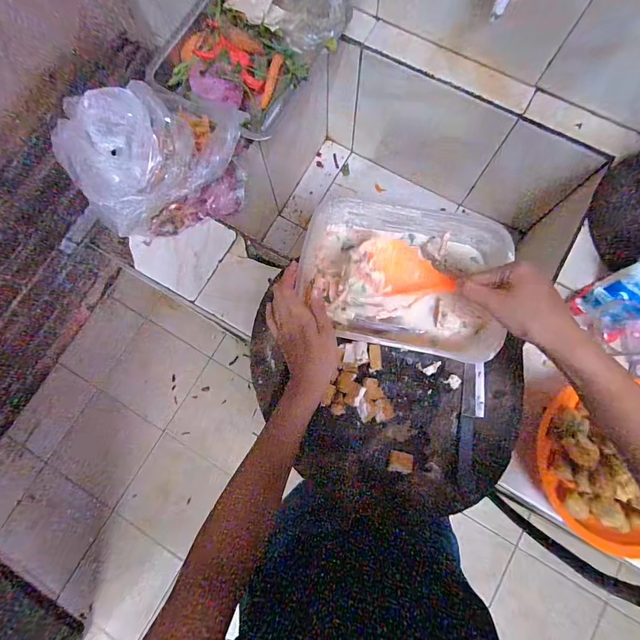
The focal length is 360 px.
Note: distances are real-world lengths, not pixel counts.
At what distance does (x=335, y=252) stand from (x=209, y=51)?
38.3 centimetres

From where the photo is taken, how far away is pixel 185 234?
1.837 ft

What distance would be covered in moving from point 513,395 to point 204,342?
1060 millimetres

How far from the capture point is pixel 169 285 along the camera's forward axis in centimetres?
54.6

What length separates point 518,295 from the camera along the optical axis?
1.033 feet

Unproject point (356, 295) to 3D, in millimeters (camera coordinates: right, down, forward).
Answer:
(47, -33, 473)

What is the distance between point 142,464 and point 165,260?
97.8 cm

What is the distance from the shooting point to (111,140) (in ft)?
1.653

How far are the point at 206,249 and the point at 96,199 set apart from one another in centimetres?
15.6

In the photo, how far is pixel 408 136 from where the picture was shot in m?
0.755

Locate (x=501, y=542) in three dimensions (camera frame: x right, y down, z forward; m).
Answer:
(0.589, 0.721, 1.173)

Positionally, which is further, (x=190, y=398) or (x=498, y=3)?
(x=190, y=398)

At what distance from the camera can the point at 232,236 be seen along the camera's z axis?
562 millimetres

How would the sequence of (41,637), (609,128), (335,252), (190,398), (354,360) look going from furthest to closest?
(190,398) → (41,637) → (609,128) → (335,252) → (354,360)

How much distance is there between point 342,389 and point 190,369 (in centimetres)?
97.0

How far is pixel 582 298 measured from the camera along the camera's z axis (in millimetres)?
520

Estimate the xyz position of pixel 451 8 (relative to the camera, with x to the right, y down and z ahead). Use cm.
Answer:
(20.7, -48.9, 56.9)

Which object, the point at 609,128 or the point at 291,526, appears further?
the point at 609,128

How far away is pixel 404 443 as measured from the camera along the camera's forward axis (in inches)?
17.55

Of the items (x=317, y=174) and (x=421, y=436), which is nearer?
(x=421, y=436)

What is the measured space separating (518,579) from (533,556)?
8.5 cm

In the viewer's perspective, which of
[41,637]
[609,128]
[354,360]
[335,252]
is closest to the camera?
[354,360]

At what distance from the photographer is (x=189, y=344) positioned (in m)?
1.298
